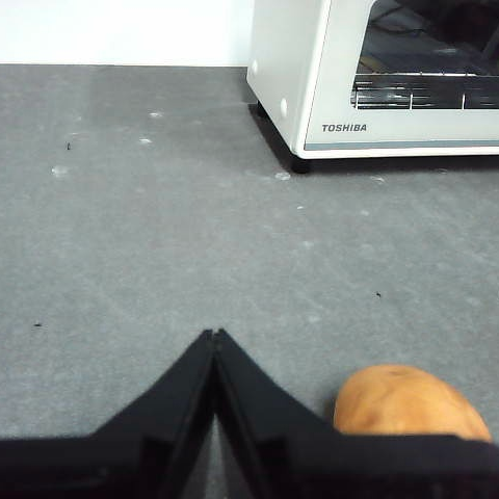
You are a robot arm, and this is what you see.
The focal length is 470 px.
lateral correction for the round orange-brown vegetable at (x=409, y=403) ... Right.
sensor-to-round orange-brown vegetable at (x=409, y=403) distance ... 0.182m.
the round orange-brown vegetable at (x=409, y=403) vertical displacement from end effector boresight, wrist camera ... 0.048m down.
